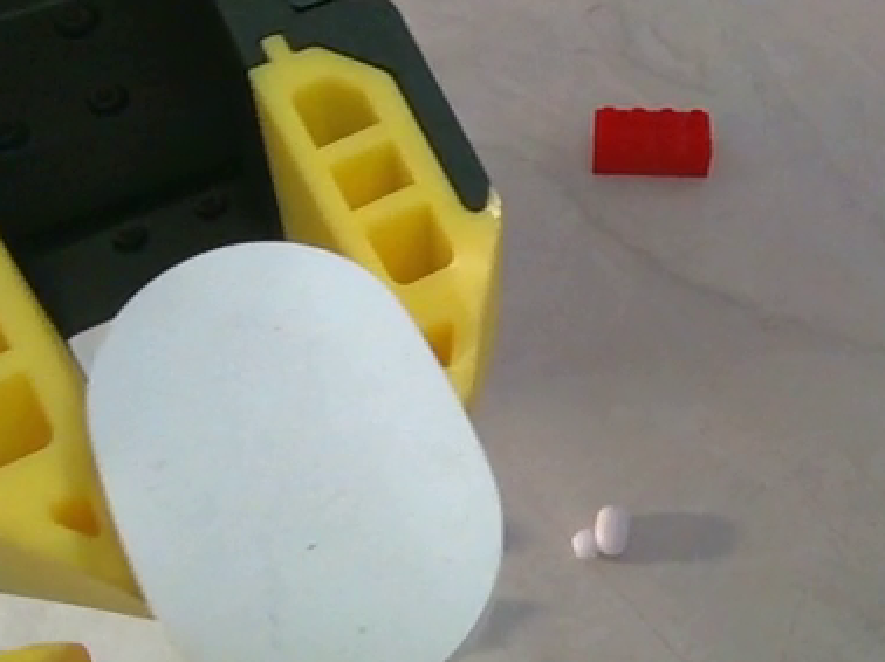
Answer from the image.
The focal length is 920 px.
With pixel rows counted downward from the top edge, which has the larger row number, the red brick located at (652, 141) or the white earbud located at (600, 532)? Answer in JSON. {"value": "the white earbud"}
Ranking the objects by how close they appear to the image's bottom edge, closest first, does the white earbud located at (600, 532) rank above the red brick located at (652, 141)? Answer in JSON. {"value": "yes"}
